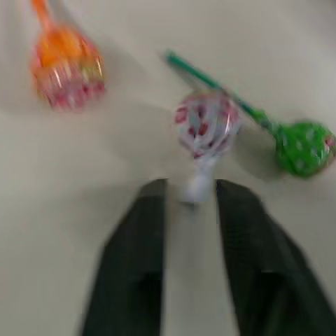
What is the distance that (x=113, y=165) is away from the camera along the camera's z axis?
10.4cm

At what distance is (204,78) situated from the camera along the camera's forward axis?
4.96 inches

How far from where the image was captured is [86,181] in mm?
99

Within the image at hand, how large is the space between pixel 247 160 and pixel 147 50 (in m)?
0.067

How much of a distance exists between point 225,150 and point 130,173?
36 mm

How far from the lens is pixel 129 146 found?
0.108m

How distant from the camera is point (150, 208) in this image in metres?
0.075

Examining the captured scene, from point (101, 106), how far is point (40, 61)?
0.026m

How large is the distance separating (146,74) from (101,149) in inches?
1.61

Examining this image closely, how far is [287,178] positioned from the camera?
0.427 feet

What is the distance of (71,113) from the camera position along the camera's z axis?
106mm

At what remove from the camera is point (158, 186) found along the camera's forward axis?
3.43 inches

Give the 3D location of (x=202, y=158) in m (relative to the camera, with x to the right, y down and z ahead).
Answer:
(0.012, -0.003, 0.096)

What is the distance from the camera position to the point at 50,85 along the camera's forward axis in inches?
3.83

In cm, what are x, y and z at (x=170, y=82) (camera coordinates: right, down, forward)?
(0.1, -3.8, 12.3)

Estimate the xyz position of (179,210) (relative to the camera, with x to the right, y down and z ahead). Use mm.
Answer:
(4, 16, 102)

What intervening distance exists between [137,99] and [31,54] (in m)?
0.044

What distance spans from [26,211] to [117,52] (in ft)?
0.245
